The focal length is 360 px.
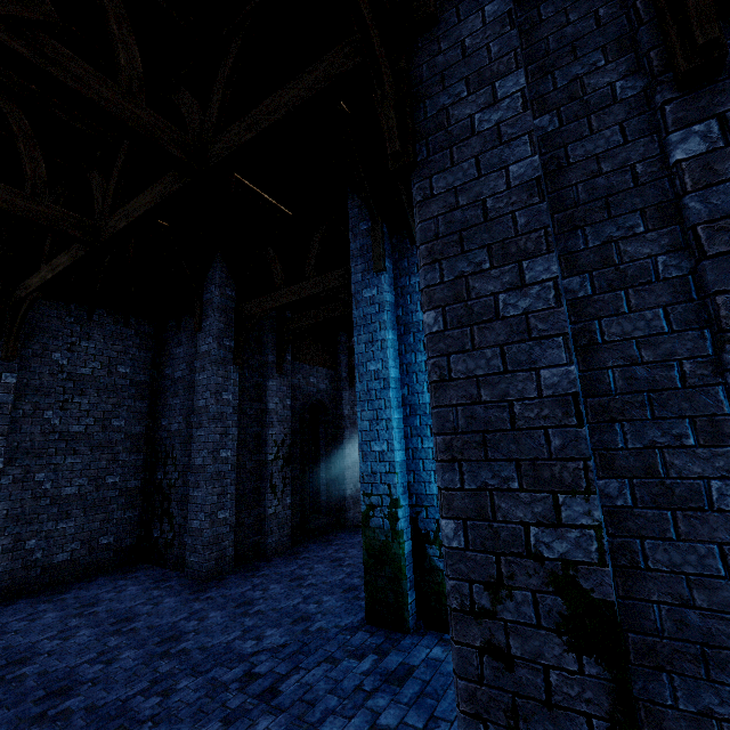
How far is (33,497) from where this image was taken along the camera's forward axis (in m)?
8.66

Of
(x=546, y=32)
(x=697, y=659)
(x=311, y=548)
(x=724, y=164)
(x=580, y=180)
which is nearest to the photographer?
(x=697, y=659)

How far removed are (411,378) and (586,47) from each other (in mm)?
4812

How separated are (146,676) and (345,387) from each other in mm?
10310

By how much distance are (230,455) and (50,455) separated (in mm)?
4309

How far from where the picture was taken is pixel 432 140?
3.12 m

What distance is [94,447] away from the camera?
32.3 ft

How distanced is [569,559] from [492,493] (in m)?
0.54

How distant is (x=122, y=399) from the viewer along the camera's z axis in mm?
10625

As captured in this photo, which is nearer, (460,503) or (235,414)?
(460,503)

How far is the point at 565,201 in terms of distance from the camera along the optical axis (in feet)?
9.66

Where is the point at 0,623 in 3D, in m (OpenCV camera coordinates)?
(-6.87, 4.87, 6.88)

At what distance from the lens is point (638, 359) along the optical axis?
2.52m

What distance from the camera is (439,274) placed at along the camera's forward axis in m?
2.89

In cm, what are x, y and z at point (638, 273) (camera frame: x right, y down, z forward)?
(195, -65, 260)

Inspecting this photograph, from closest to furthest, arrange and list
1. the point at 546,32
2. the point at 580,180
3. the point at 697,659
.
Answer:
the point at 697,659 → the point at 580,180 → the point at 546,32

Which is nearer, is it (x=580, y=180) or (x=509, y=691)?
(x=509, y=691)

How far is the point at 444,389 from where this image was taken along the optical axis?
2.72 meters

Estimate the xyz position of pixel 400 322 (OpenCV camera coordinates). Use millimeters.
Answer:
(695, -828, 7062)

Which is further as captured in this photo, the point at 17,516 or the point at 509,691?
the point at 17,516

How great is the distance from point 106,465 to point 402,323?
910 centimetres

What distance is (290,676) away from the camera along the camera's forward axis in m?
4.89

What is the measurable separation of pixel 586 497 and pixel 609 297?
4.81ft
